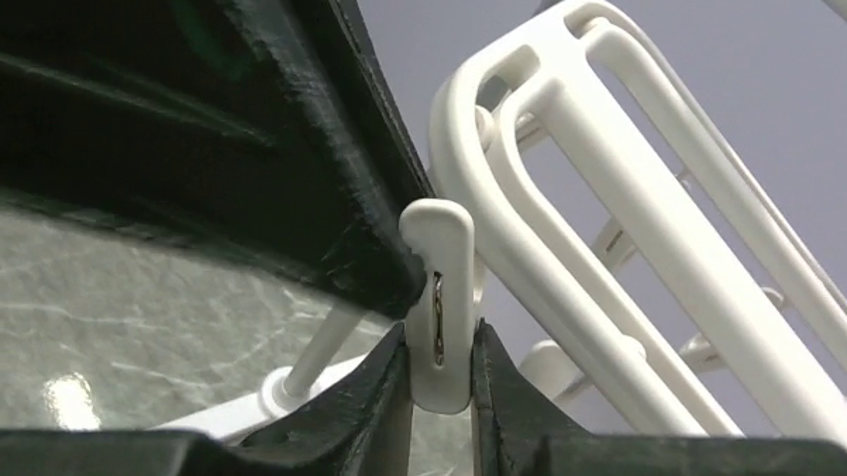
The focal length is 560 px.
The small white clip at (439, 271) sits 3.9 cm from the gripper's fingertips.
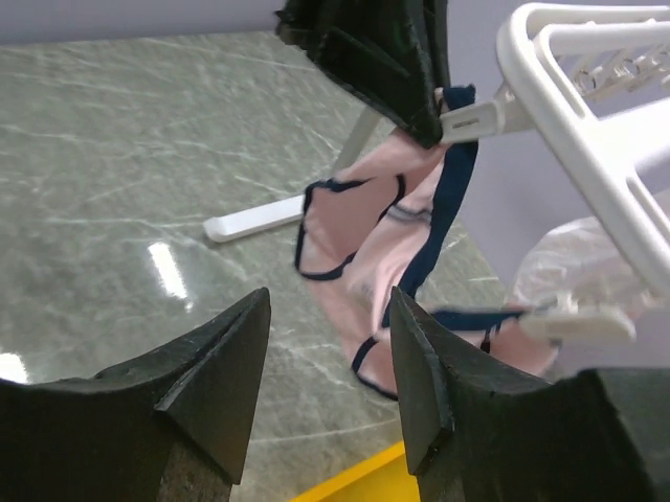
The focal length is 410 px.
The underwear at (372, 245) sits 9.2 cm from the gripper's fingertips.
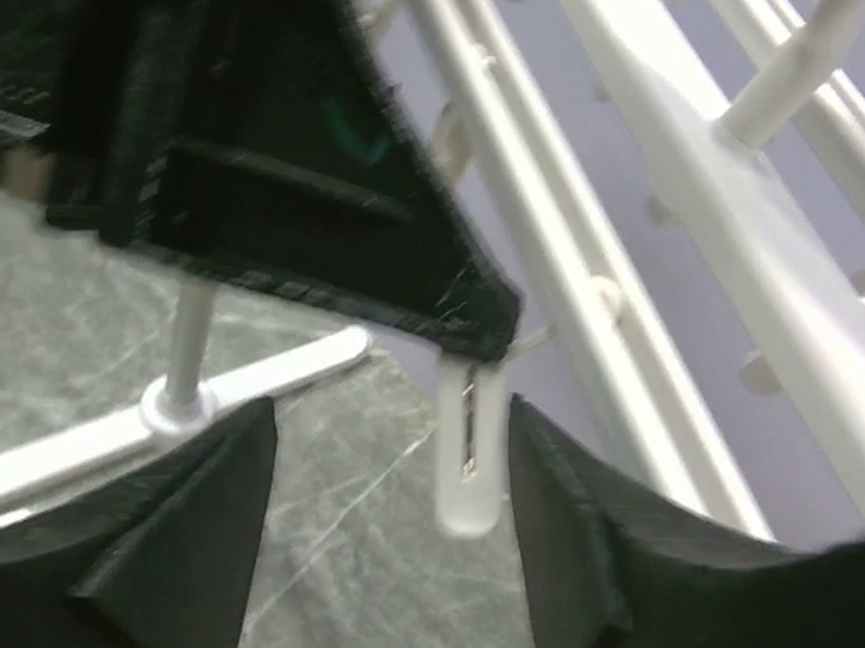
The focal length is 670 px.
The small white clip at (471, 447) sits 2.0 cm from the gripper's fingertips.
